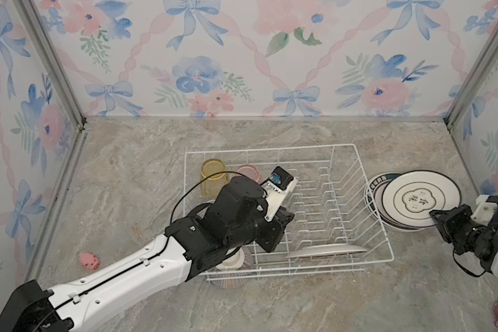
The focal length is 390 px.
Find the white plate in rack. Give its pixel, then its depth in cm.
(322, 248), 82.1 cm
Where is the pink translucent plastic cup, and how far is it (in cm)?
(247, 170), 96.8 cm
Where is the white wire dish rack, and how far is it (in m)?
(339, 221), 0.980 m
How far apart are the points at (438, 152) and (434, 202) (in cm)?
26.9
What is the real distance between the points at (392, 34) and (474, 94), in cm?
33.0
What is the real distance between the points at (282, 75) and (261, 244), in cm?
60.2
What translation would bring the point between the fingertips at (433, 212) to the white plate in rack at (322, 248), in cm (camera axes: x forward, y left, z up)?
-10.7, 28.4, -6.1
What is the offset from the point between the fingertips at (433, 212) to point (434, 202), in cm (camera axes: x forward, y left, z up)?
1.4, -1.0, 2.3
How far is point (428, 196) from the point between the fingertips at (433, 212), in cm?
4.7
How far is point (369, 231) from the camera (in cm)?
89.9
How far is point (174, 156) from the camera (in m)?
1.134
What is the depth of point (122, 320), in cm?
84.9
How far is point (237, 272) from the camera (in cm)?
85.0
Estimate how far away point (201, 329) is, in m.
0.838
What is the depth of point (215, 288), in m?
0.886
